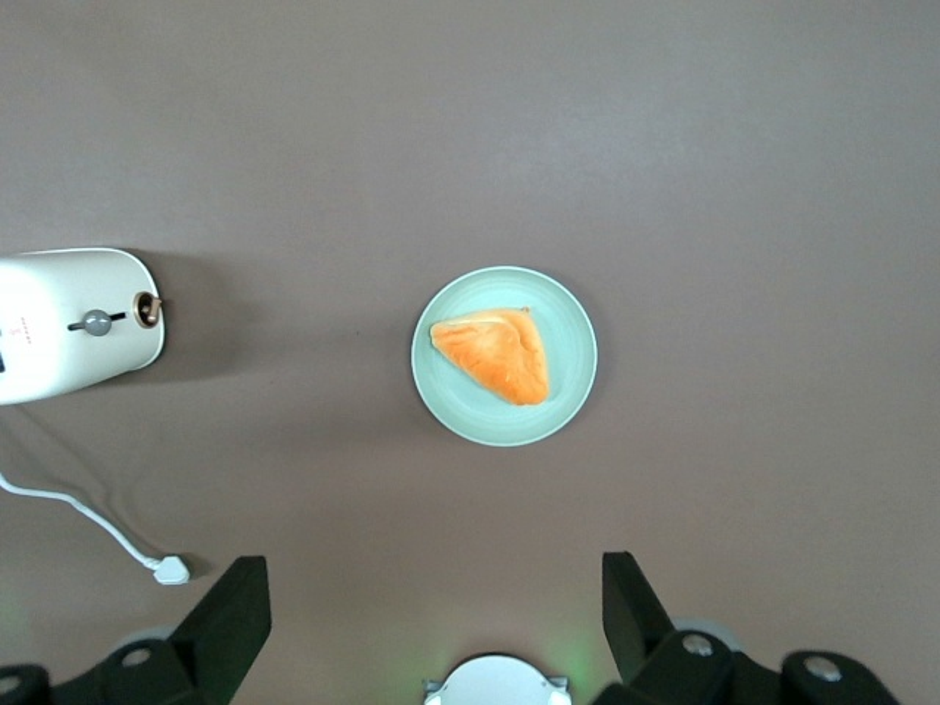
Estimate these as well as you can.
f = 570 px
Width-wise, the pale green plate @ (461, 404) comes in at 201 mm.
